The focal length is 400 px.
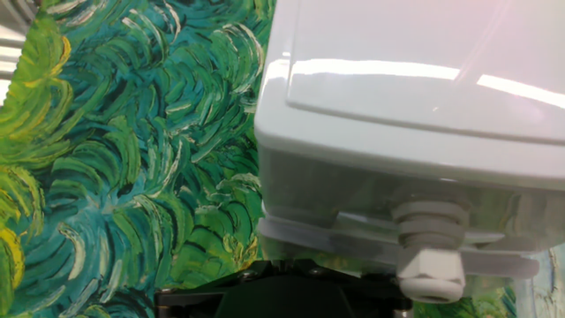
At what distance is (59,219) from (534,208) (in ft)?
1.121

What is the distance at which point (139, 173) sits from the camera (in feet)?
1.171

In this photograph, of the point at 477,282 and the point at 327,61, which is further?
the point at 477,282

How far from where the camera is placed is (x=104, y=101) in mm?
389

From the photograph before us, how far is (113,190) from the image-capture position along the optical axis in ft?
1.152

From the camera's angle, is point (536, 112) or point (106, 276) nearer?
point (536, 112)

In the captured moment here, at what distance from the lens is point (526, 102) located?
0.156 metres

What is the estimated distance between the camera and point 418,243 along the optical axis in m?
0.170

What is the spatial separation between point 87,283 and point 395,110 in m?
0.281

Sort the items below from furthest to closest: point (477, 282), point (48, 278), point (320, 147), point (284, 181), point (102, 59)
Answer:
point (102, 59), point (48, 278), point (477, 282), point (284, 181), point (320, 147)

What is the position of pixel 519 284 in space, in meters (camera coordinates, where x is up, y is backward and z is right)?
(-0.098, -0.325, 0.190)

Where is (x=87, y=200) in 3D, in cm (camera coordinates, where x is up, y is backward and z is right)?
(-3.1, -34.6, -17.1)

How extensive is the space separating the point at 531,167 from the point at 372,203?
0.066 m

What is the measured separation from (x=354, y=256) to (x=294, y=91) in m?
0.125

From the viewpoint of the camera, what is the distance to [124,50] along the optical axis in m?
0.417

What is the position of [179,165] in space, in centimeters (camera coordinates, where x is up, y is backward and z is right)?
(-0.1, -36.1, -9.6)

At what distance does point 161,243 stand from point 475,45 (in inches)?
10.64

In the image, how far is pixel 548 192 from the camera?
0.511 feet

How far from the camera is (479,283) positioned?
263 millimetres

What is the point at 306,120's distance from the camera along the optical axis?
0.151 meters

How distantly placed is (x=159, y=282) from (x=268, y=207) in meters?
0.149

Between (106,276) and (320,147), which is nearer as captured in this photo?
(320,147)

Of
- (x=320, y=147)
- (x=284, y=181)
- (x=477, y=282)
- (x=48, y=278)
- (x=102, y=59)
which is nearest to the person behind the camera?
(x=320, y=147)
